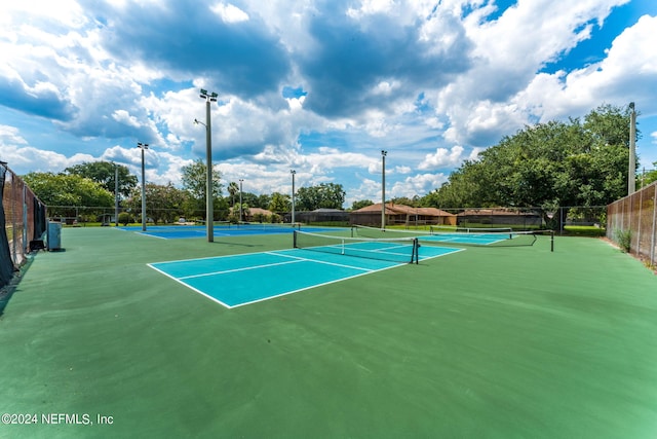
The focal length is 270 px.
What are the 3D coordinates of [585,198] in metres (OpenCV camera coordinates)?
(22.21, -1.77, 23.48)

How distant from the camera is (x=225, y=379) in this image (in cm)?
276

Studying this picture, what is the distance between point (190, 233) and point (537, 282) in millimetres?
23426

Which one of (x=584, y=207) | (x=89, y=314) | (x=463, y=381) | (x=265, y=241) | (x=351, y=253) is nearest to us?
(x=463, y=381)

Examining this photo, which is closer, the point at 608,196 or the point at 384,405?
the point at 384,405

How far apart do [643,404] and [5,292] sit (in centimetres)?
1023

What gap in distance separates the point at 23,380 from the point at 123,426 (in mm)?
1563

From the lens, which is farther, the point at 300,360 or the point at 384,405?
the point at 300,360

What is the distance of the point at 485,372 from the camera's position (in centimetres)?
291

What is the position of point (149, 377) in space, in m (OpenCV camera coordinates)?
(-1.83, 1.62, 2.79)

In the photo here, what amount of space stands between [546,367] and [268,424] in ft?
9.98

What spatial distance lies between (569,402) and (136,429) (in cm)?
368

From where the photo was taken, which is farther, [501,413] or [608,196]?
[608,196]

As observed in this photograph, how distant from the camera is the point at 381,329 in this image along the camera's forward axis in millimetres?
4035

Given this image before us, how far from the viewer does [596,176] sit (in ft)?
79.1

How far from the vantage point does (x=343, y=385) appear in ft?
8.83

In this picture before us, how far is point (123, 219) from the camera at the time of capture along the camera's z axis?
3788 cm

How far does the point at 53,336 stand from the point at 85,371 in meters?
1.41

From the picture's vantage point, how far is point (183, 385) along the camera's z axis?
268cm

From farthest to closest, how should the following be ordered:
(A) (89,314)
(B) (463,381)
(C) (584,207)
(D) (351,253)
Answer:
(C) (584,207), (D) (351,253), (A) (89,314), (B) (463,381)

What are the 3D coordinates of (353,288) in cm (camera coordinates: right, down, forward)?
(59, 161, 637)

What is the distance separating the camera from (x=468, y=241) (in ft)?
64.6

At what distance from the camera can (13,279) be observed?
22.4ft
